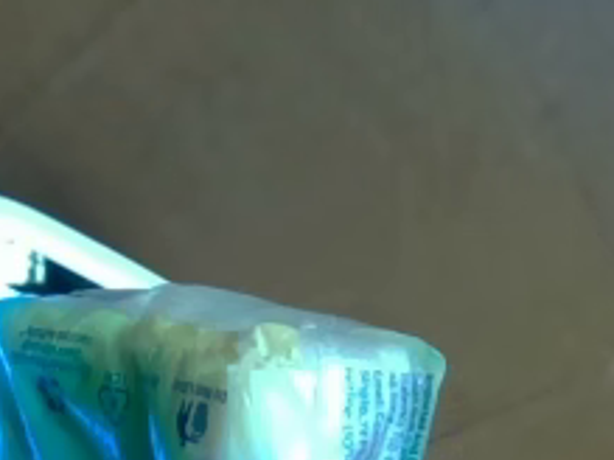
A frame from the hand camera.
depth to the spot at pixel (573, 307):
22.2 cm
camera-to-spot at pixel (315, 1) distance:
19.3 cm
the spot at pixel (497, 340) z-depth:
23.4 cm
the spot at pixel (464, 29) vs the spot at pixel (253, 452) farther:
the spot at pixel (464, 29)
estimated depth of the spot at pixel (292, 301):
24.4 cm
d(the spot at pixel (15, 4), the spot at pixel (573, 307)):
14.9 cm
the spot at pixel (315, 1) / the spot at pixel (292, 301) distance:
8.3 cm
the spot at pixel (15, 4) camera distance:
21.2 cm
